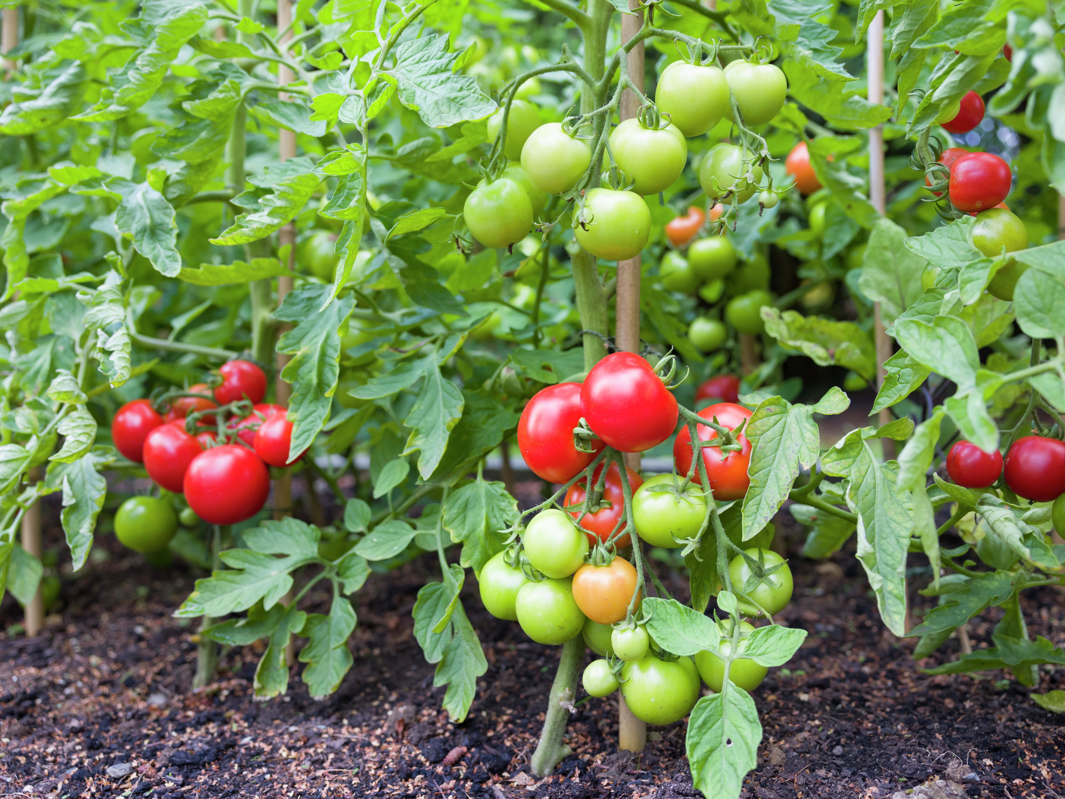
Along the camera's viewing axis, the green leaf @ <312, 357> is 0.756 m out.
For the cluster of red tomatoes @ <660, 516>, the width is 0.197 m.
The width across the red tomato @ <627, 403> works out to 0.066 m.
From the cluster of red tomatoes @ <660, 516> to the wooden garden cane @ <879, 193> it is 0.471 m.
